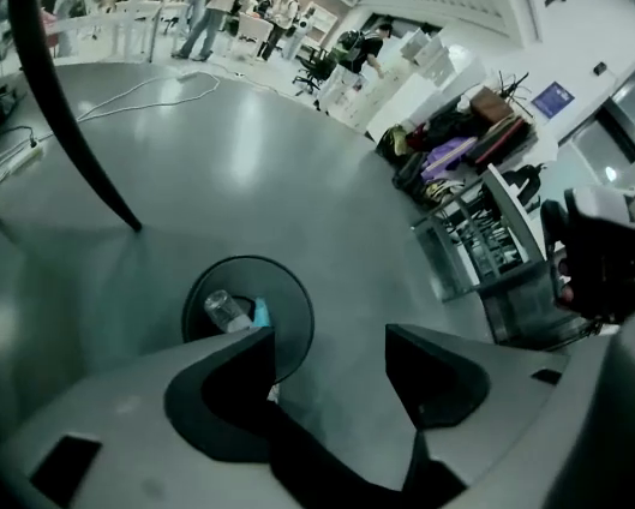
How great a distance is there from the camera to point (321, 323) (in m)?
0.642

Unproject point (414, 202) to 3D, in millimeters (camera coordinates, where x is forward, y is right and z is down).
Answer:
(1696, 1018, -540)

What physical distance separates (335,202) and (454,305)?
1232 millimetres

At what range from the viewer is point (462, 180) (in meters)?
1.371

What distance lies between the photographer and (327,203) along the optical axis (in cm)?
94.8

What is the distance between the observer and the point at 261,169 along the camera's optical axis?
811 millimetres

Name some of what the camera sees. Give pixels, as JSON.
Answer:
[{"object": "clear plastic bottle", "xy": [226, 310]}, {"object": "cable", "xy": [123, 95]}]

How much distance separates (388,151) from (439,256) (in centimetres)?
130.7

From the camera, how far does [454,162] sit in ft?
4.150

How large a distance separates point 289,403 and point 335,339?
0.875 feet

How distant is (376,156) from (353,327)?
1790mm

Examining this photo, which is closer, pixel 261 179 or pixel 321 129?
pixel 261 179

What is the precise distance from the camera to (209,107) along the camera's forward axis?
80.7 cm

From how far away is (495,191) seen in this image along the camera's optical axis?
0.807 m

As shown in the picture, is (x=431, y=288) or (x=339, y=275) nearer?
(x=339, y=275)

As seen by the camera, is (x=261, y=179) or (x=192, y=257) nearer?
(x=192, y=257)

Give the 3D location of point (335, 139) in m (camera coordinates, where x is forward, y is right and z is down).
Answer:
(1.423, 0.149, -1.018)

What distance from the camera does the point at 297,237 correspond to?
75.3cm
